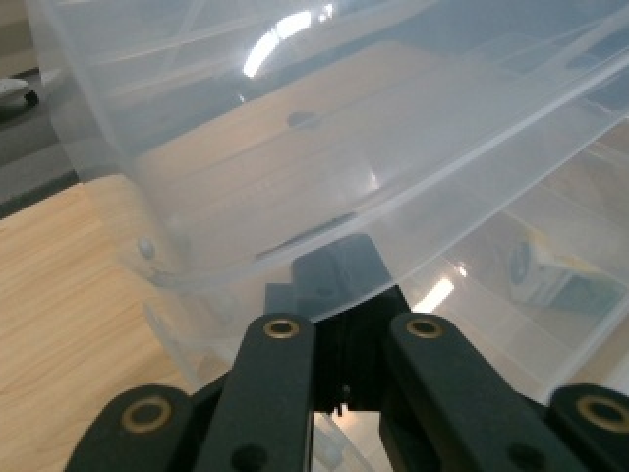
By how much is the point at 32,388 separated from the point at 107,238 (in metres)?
0.14

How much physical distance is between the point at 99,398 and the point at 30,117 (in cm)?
171.9

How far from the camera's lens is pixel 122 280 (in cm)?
34.3

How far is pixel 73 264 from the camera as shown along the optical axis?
1.159ft

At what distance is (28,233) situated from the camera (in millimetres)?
377

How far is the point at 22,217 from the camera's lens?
389 millimetres

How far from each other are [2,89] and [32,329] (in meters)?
1.64

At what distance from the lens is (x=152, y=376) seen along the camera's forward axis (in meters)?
0.29

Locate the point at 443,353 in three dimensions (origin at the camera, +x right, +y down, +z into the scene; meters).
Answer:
(0.019, 0.018, 0.067)

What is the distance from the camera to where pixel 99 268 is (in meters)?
0.35

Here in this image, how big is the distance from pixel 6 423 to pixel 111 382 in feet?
0.22

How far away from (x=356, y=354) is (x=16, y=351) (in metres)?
0.32

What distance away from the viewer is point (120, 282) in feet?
1.12

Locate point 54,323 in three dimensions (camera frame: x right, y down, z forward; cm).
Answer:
(-20.1, 6.8, 31.3)

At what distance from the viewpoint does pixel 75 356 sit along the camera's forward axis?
0.968 ft

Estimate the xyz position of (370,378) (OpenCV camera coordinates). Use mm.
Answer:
(10, 27, 81)

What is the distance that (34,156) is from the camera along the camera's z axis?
4.622 feet
